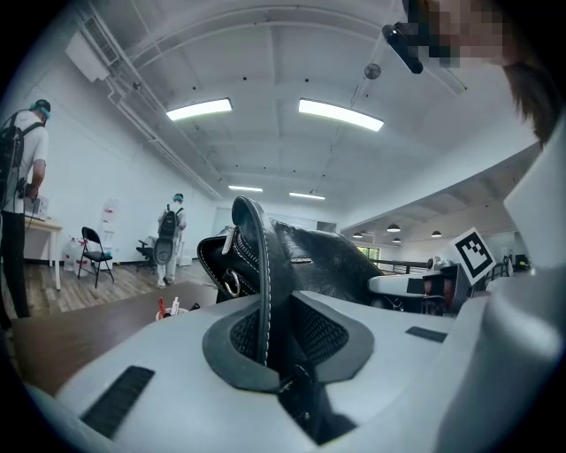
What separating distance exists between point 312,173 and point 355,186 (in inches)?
66.60

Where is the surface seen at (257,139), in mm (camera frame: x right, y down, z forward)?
(-728, -2381, 3265)

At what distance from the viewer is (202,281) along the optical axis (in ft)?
8.454

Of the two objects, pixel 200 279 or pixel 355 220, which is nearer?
pixel 200 279

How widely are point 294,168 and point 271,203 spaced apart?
180.9cm

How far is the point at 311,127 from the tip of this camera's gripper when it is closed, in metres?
3.557

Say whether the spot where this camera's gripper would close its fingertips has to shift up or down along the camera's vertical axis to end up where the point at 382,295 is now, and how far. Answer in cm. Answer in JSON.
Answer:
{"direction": "down", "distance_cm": 4.5}

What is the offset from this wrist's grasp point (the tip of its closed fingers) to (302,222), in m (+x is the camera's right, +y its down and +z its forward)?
(0.762, -0.193, 5.385)

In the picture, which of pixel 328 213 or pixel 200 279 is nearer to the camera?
pixel 200 279

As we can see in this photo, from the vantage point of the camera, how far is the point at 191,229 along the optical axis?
4.116 metres

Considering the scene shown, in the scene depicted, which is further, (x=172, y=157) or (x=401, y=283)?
(x=172, y=157)

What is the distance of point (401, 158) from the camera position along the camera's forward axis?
2270mm

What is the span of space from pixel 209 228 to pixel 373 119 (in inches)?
238.59

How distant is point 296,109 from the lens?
2247 mm

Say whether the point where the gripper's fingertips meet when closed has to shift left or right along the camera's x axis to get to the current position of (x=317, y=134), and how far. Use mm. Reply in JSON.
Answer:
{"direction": "right", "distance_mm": 820}

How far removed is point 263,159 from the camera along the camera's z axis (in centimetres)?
420.3

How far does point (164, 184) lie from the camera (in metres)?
2.806

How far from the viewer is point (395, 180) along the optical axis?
251.0 centimetres

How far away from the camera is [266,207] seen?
5.600 metres

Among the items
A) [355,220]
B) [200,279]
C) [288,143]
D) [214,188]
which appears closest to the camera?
[200,279]

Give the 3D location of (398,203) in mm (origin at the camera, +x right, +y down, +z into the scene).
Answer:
(2527, -487, 2419)

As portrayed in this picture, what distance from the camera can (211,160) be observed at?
4.296m

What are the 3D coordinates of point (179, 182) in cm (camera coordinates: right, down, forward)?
(-317.3, -130.5, 332.4)

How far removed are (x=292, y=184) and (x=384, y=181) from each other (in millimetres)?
3373

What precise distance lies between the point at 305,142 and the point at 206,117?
8.587 feet

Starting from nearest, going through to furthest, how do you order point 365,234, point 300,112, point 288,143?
point 300,112 < point 288,143 < point 365,234

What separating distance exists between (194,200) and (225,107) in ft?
12.023
